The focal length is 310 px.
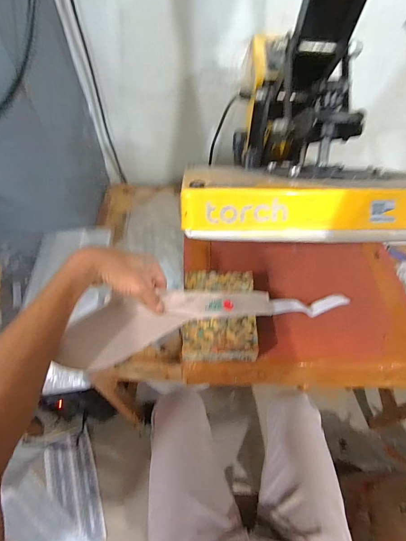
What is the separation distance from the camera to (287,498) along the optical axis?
567mm

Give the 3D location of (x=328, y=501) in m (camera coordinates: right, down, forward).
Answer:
(0.238, 0.438, 0.554)

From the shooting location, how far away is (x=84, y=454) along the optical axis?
114.5 cm

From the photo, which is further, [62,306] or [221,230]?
[62,306]

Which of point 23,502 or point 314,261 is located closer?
point 314,261

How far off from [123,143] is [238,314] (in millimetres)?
562

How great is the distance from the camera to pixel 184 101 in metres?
0.719

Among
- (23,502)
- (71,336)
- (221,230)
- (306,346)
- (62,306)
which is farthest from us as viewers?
(23,502)

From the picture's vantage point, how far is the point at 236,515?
57.6 cm

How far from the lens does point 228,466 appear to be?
1126mm

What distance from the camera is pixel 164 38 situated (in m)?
0.629

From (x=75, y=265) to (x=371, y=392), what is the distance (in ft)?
4.380

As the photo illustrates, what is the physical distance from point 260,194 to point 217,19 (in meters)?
0.544

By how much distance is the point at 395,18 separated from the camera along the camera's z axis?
0.605 meters

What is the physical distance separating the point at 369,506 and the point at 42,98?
1184 millimetres

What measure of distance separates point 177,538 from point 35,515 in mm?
827

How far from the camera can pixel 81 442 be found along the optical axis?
1.157m

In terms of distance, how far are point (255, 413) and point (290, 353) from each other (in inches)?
35.32

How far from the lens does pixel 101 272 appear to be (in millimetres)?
389

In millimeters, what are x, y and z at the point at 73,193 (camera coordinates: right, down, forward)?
(-274, -164, 691)

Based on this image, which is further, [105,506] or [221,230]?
[105,506]

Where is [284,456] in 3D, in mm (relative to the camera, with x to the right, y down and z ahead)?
(176, 399, 635)

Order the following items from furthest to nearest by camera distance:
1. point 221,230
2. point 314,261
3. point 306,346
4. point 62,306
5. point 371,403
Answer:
1. point 371,403
2. point 314,261
3. point 306,346
4. point 62,306
5. point 221,230
